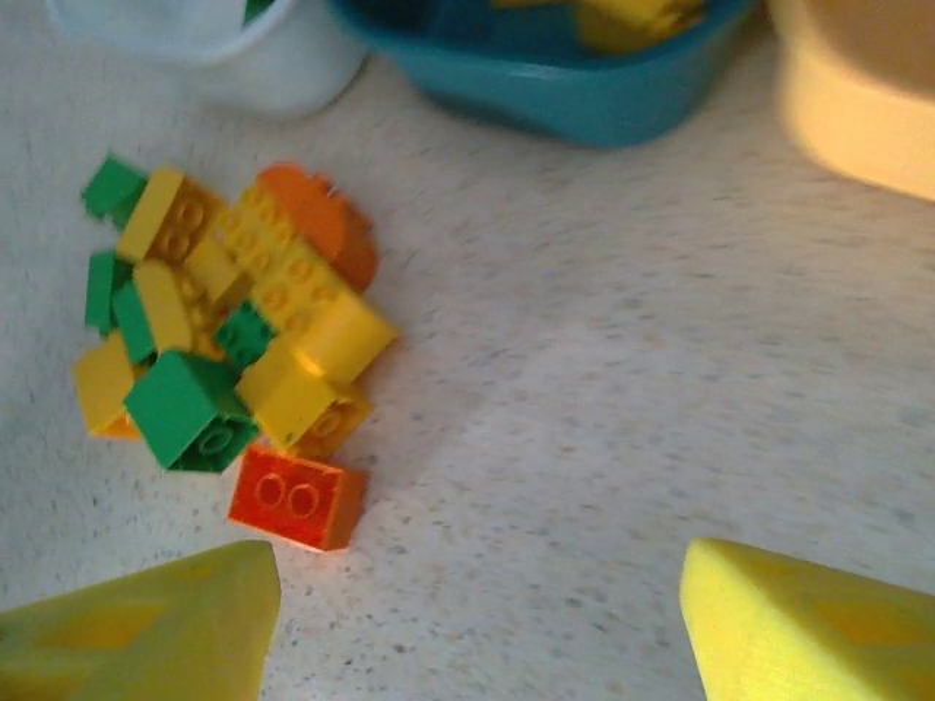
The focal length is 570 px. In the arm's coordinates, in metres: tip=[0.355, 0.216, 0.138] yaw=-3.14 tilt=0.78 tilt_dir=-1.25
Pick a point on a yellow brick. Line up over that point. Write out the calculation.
Yellow brick: pixel (105, 373)
Spot straight below the gripper: (578, 538)
Offset right in the image ≈ -0.205 m
Offset up in the image ≈ 0.071 m
Image right, in the arm's axes = (cos(yaw), sin(yaw)) = (cos(-3.14), sin(-3.14)) = (-1.000, -0.002)
Image up, in the arm's axes = (-sin(yaw), cos(yaw)) = (0.002, -1.000)
Move = offset right * image right + offset up * image up = -0.205 * (-1.000, -0.002) + 0.071 * (0.002, -1.000) = (0.205, -0.071) m
Target = tip + move = (0.355, 0.216) + (0.205, -0.071) = (0.560, 0.145) m
Length of the move = sqrt(0.205^2 + (-0.071)^2) = 0.217 m
Lined up before the move (within 0.02 m)? 0.217 >= 0.02, so no
